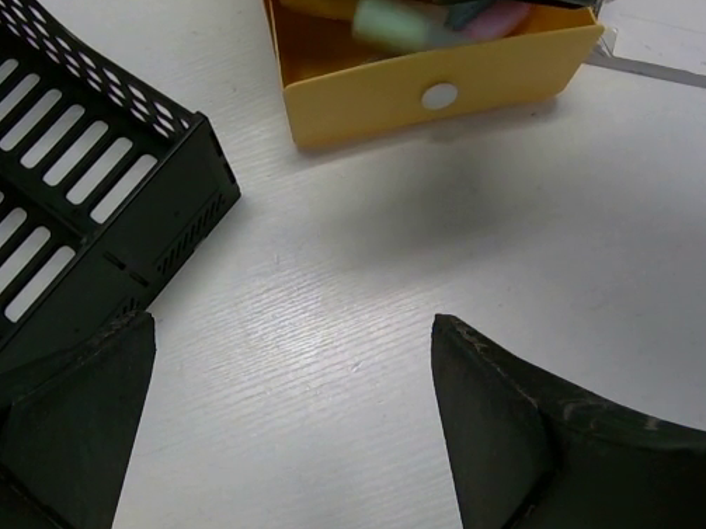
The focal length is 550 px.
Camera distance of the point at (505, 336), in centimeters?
33.4 centimeters
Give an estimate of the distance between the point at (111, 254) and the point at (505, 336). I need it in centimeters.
22.6 centimeters
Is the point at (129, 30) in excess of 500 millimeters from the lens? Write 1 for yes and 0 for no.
0
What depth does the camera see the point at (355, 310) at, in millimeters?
338 millimeters
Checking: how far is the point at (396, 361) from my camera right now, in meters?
0.329 meters
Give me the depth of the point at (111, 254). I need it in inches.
10.5 inches
